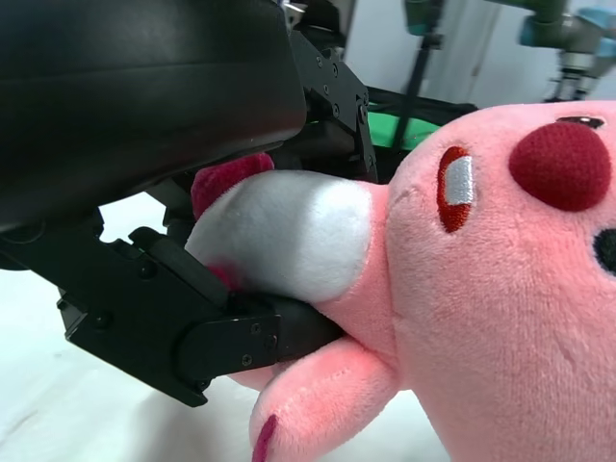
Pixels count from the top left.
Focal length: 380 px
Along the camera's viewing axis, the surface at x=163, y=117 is 0.064 m out.
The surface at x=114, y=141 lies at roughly 0.061 m from the camera.
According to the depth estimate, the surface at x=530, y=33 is 0.866 m from the camera.
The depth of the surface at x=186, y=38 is 0.066 m.
